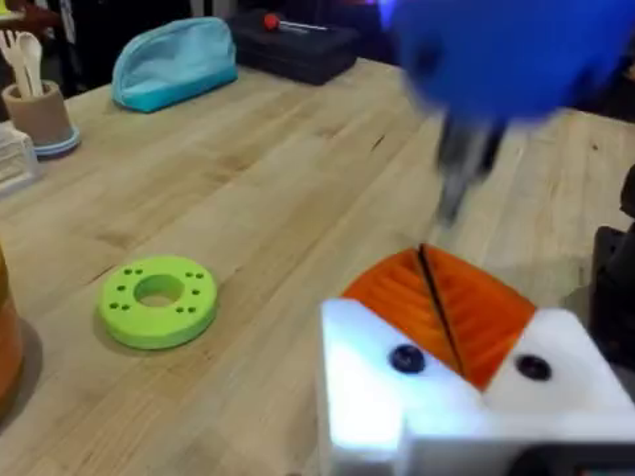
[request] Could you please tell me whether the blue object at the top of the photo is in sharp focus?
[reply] No, the blue object at the top looks quite blurry.
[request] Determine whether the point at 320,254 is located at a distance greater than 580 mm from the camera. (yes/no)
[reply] no
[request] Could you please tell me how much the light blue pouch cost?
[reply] I can't tell its price from the photo.
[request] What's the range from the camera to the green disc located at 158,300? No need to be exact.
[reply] about 381 mm
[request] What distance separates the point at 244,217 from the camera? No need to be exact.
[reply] about 490 mm
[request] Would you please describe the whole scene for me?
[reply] The photo shows a light wooden tabletop seen from a gripper, with orange and white gripper parts at the bottom right and a blurry blue object above them. A round green piece with holes lies on the table. Toward the back are a light blue pouch, a dark case and a brown cup holding utensils.
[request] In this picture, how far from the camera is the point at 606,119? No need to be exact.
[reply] about 816 mm
